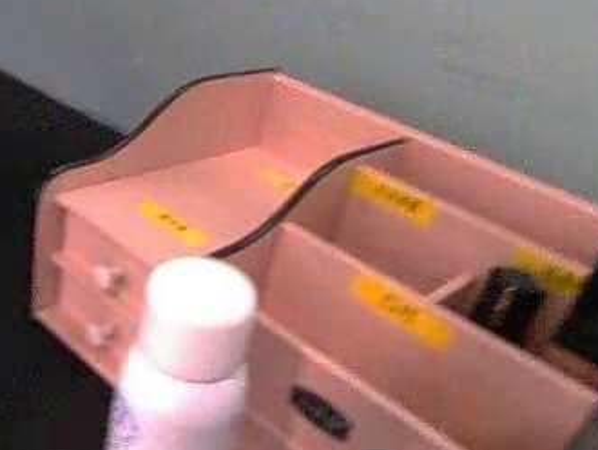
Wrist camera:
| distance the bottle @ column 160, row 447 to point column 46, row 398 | 16.1 cm |
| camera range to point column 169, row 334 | 21.0 cm |
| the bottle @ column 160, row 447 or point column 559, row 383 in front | the bottle @ column 160, row 447 |
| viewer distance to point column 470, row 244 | 37.3 cm |
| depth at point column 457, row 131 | 51.3 cm |
